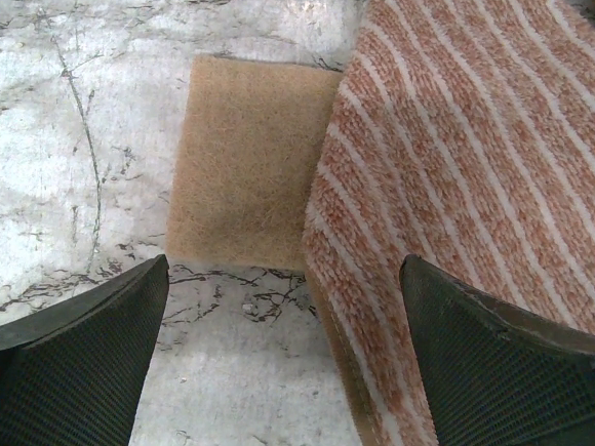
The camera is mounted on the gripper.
The left/right displacement of the striped towel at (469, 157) relative to the tool tip is 79 millimeters to the right.
Along the tool axis, the striped towel sits beyond the tool tip by 45 millimeters.
